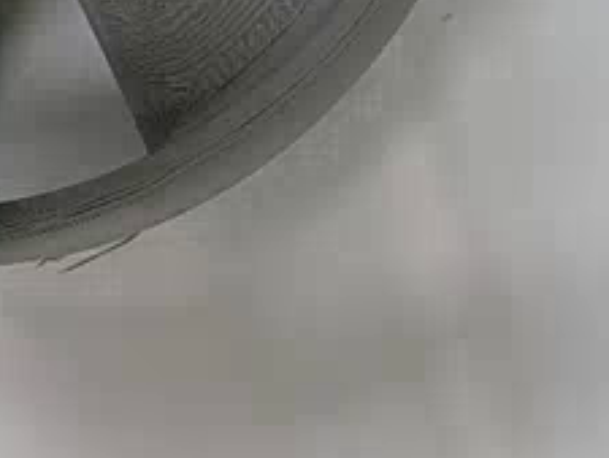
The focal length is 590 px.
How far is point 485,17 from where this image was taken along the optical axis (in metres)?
0.229

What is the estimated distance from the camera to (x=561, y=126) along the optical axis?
0.750 ft

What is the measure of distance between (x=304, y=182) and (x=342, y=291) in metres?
0.041

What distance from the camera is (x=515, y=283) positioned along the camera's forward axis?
219mm

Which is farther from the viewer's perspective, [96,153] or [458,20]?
[458,20]

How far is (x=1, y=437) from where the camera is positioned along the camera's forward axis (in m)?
0.184

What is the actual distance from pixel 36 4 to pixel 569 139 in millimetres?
199

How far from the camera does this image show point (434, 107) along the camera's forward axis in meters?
0.222

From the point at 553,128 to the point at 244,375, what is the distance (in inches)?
5.64

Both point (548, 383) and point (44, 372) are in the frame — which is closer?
point (44, 372)

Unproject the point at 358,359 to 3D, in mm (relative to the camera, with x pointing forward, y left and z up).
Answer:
(207, -18, -45)

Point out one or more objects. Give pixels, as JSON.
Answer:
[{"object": "wheel", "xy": [282, 109]}]

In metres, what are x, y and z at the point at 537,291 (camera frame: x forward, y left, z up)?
(0.220, -0.081, -0.022)

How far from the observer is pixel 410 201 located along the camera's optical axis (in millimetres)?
216

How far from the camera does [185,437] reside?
0.194 m

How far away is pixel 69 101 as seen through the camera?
19.6cm

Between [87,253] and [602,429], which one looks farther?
[602,429]

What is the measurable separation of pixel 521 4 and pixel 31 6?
18.1 centimetres
